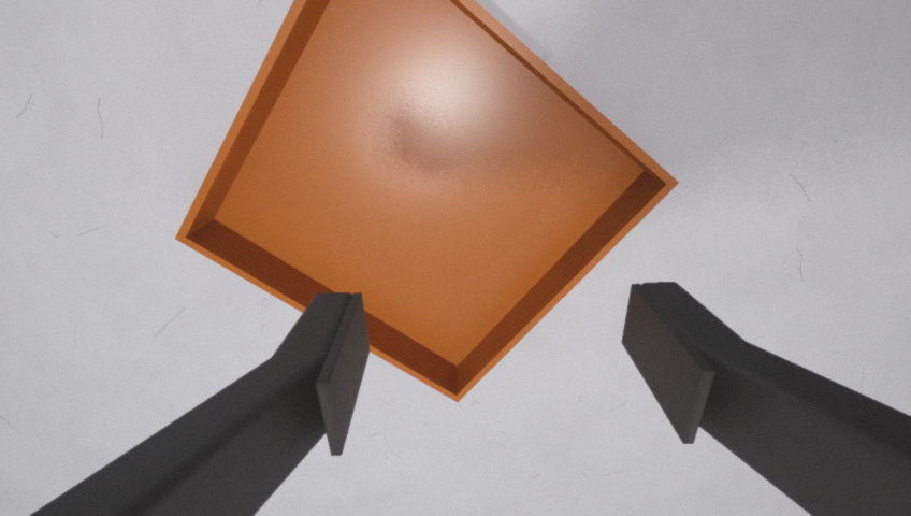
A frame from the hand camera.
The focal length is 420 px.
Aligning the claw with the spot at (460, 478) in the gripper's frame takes 0.004 meters left and 0.244 meters down.
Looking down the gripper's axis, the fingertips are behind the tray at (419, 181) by 0.135 meters.
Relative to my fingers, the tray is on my left.
